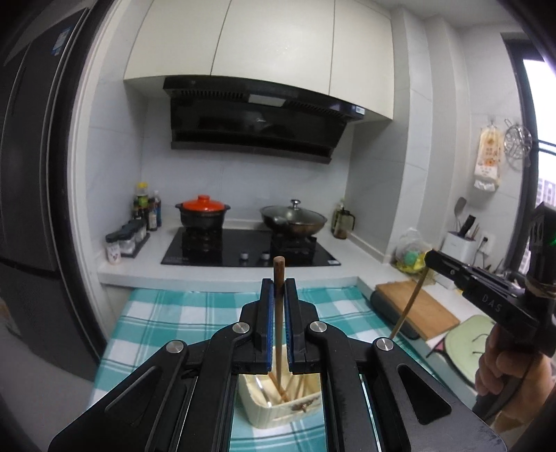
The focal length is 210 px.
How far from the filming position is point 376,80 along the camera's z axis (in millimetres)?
768

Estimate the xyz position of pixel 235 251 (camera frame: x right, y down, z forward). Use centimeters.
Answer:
(-17.6, 9.1, 90.7)

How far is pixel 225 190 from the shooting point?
3.794 feet

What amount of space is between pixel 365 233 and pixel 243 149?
0.80 meters

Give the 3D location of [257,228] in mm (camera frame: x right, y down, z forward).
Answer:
(-106, -8, 1220)

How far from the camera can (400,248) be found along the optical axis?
0.91 metres

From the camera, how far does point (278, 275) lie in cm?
12.8

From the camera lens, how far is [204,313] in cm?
58.1

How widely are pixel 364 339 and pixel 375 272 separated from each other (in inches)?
15.56

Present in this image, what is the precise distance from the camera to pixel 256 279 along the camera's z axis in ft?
2.39

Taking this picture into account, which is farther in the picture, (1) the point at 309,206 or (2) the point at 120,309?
(1) the point at 309,206

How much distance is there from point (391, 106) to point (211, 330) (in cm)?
120.5

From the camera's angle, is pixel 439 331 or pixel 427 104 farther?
pixel 427 104

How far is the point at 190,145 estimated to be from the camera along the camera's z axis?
3.159 ft

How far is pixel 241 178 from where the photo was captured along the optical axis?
115.5 centimetres

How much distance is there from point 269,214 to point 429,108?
3.266 ft

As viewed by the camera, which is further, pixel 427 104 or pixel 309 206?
pixel 309 206

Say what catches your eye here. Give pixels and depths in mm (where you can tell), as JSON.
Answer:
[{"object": "lighter chopstick", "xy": [408, 306]}, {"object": "lidded wok", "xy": [294, 219]}, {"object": "cream utensil box", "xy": [278, 410], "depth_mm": 247}, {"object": "red-lidded pot", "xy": [203, 212], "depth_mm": 824}, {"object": "dark brown chopstick", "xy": [278, 313]}]
